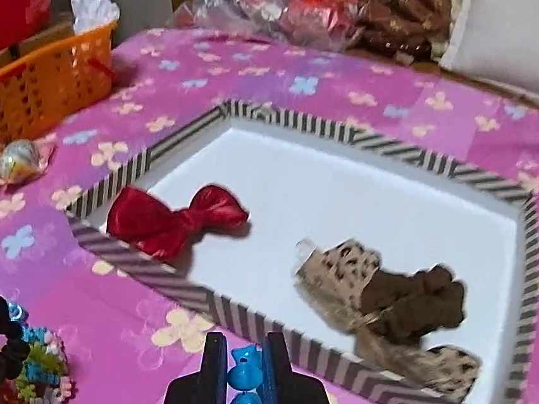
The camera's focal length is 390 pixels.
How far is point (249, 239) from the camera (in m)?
0.294
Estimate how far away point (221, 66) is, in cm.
62.0
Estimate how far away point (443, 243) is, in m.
0.277
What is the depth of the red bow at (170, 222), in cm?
28.9
